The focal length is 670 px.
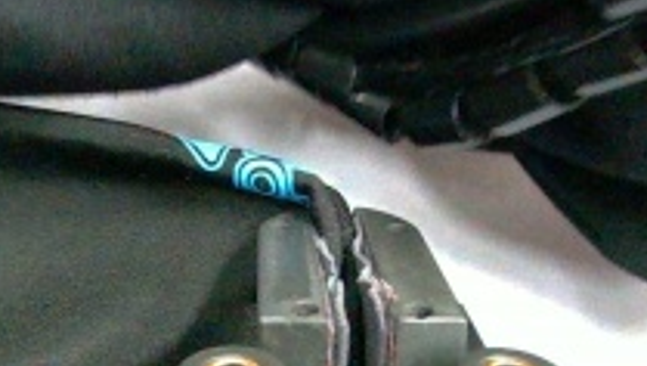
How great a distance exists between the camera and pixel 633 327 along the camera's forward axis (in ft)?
0.59

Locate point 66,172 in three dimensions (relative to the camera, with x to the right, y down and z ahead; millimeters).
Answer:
(-68, -3, 174)

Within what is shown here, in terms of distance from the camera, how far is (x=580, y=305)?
18.2 centimetres

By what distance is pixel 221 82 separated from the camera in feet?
0.66

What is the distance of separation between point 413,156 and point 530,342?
6.2 cm

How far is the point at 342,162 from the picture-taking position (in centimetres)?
19.2

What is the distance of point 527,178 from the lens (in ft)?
0.67

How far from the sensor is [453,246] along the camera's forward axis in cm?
18.3

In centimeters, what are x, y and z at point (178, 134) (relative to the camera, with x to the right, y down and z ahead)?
(-4.1, -1.3, 18.5)

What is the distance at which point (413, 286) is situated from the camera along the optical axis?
88mm

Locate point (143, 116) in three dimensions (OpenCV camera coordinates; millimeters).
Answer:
(-50, -18, 187)

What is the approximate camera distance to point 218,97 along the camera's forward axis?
0.644 ft

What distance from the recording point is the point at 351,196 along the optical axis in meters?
0.19
